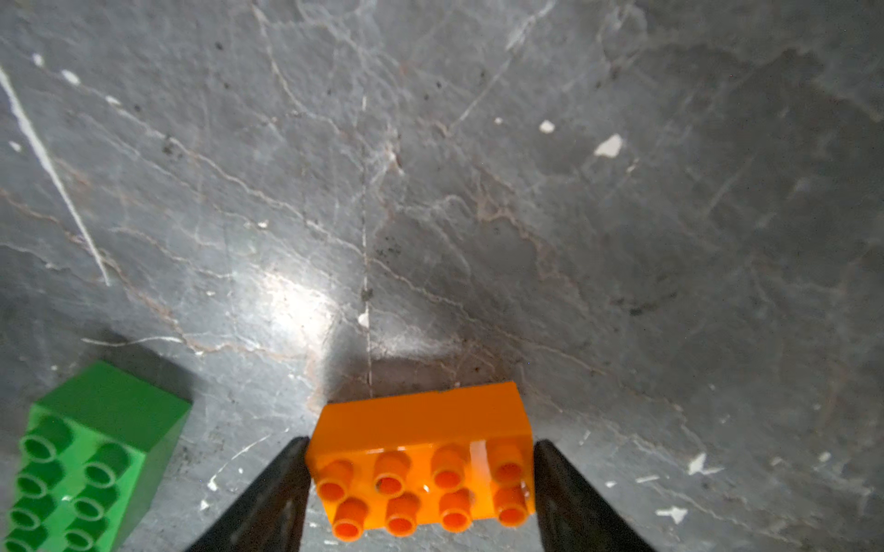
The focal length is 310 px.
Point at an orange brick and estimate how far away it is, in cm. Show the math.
Position in the image: (419, 458)
Endpoints: (311, 474), (531, 452)
Size in pixels = √((531 − 311)² + (474 − 452)²) = 221 px
True size ≈ 6.2 cm
Depth = focal length × true size ÷ size in pixels = 310 × 6.2 ÷ 221 = 8.7 cm
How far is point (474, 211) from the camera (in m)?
0.081
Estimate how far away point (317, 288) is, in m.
0.089
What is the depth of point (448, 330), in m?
0.093
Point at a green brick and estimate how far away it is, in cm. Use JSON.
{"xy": [96, 445], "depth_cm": 8.9}
